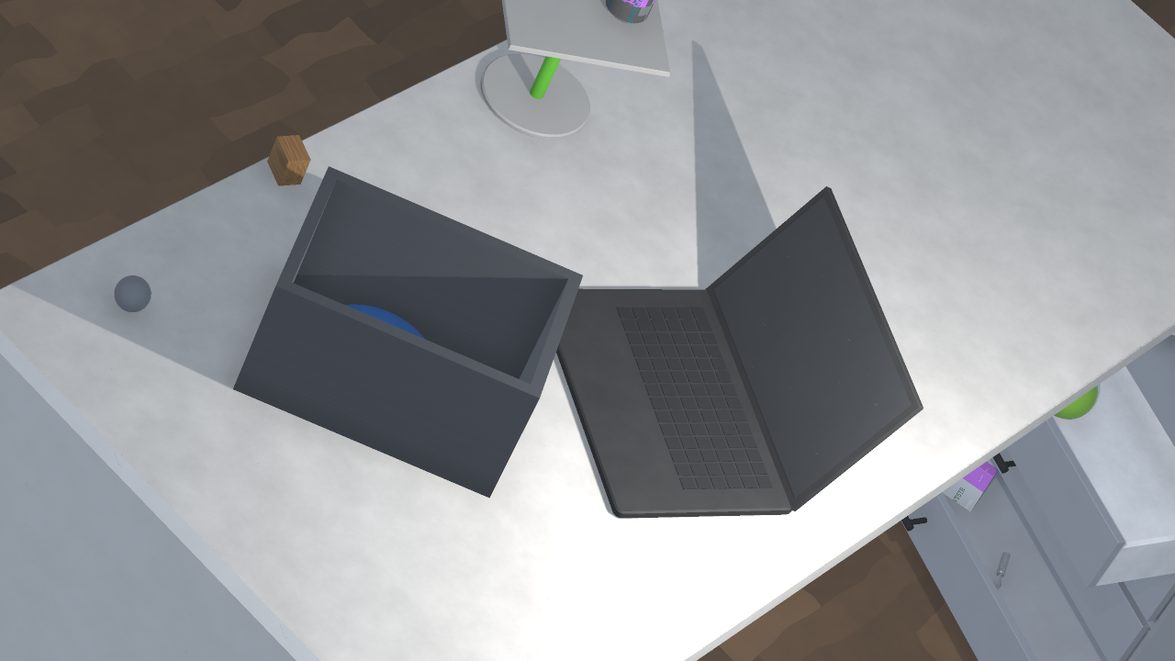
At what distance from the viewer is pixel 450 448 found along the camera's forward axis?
412.6 cm

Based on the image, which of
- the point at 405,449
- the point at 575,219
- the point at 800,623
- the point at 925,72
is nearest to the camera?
the point at 405,449

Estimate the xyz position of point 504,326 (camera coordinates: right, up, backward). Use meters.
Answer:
(-0.091, 0.005, -4.248)

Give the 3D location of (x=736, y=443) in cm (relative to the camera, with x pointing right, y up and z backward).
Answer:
(16.7, -12.7, -432.3)

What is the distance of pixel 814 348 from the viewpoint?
4330 millimetres

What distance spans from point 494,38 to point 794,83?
1.080m

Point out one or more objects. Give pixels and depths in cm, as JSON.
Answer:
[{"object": "laptop", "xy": [739, 378], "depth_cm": 439.5}, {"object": "block", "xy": [288, 160], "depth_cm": 434.2}]

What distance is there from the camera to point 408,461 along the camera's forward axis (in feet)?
13.627

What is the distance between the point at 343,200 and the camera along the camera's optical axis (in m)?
4.178

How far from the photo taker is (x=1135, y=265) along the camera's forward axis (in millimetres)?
4779

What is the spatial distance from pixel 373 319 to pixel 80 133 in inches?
56.46

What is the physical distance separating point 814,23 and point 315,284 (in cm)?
91.3

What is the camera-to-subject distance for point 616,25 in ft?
14.699

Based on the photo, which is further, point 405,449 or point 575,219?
point 575,219

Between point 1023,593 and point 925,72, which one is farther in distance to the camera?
point 1023,593

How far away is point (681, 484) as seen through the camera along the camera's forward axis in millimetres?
4255

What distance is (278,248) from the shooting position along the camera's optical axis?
4.304m

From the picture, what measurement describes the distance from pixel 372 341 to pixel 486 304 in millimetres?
221
